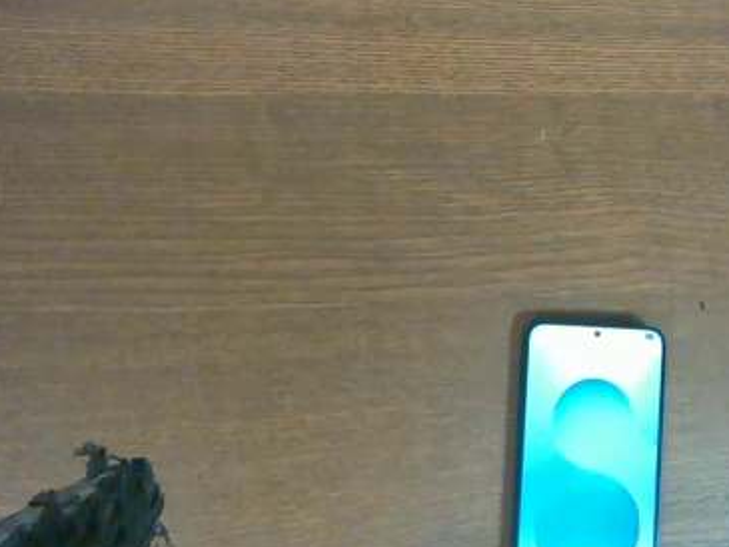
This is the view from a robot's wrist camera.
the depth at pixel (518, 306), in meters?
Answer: Roughly 0.329m.
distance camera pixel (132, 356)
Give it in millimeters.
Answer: 322mm or so.
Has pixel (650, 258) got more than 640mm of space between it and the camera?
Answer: no
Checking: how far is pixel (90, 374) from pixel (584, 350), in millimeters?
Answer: Approximately 235mm.
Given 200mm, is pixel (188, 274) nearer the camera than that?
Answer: no
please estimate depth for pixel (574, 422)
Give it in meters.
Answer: Depth: 0.316m.
